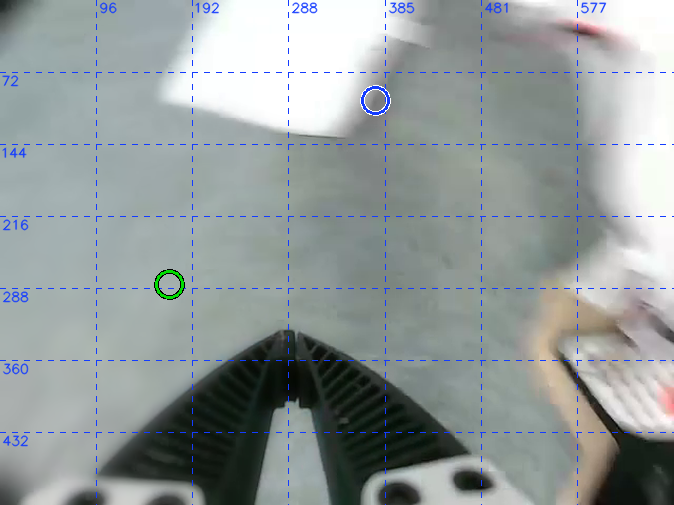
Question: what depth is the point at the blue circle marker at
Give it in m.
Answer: roughly 0.345 metres

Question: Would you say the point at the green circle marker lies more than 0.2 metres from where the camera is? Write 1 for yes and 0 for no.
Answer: 1

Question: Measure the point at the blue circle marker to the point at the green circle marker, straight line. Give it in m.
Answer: roughly 0.199 metres

